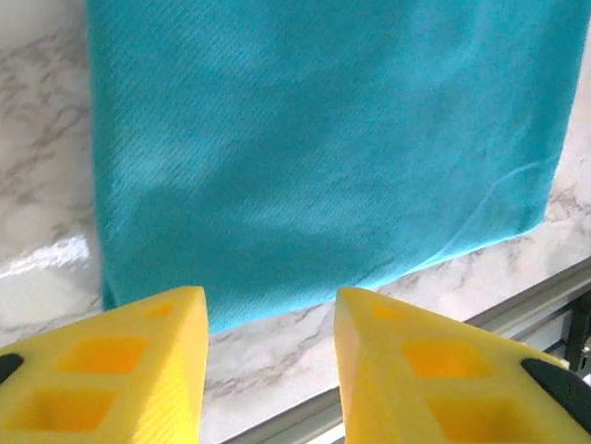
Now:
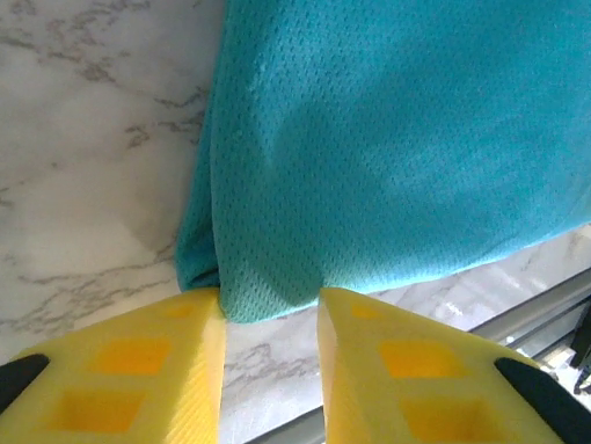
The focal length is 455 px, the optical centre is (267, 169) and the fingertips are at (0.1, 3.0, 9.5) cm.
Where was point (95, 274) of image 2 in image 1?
[47, 321]
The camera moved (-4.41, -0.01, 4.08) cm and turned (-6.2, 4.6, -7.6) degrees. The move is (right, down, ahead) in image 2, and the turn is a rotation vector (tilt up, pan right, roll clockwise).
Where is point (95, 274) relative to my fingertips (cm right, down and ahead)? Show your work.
Same point in image 1: (47, 321)
Lens distortion: small
Without the rotation = (47, 321) rotated by (6.2, -4.6, 7.6) degrees = (-9, 241)
Disparity in x = -9 - 95 = -104 px
Pixels from centre = -9 - 267 = -276 px
Depth = (focal length × move right - pixels from centre × move ahead) / disparity = (455 × (-4.41) - (-276) × 4.08) / (-104) = (-2006.55 - (-1126.08)) / (-104) = -880.47 / (-104) = 8.5 cm
Right of the camera = (x - centre x) × depth / focal length = (95 - 267) × 8.5 / 455 = -3.2 cm
Down from the camera = (y - centre y) × depth / focal length = (274 - 169) × 8.5 / 455 = 2.0 cm
From the fingertips = (right, down, depth) - fingertips = (-3.2, 2.0, 8.5) - (0.1, 3.0, 9.5) = (-3.3, -1.0, -1.0) cm
Between the fingers? maybe
